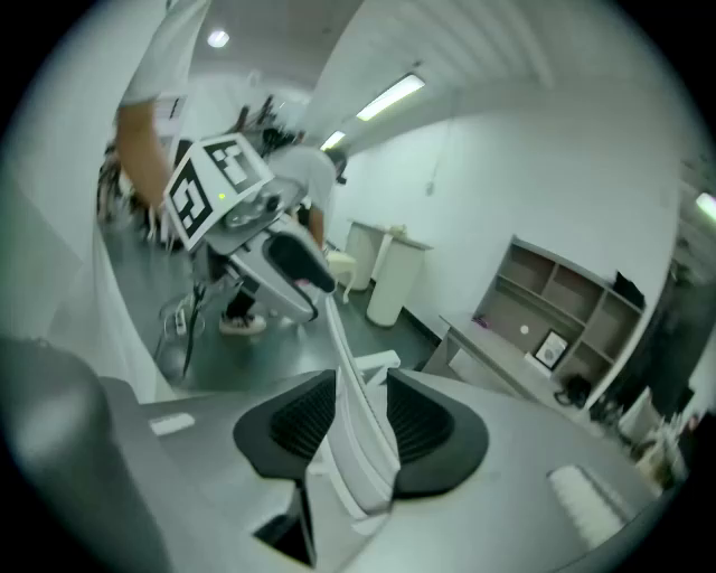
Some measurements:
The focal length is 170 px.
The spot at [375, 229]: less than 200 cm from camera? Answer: yep
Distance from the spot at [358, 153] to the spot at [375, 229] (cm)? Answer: My estimate is 296.2 cm.
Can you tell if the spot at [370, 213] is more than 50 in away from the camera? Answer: yep
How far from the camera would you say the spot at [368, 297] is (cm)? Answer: Roughly 192.2 cm from the viewpoint.
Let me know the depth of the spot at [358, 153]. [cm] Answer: The spot at [358, 153] sits about 316.4 cm away.
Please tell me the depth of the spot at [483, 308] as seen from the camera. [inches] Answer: Around 39.8 in.
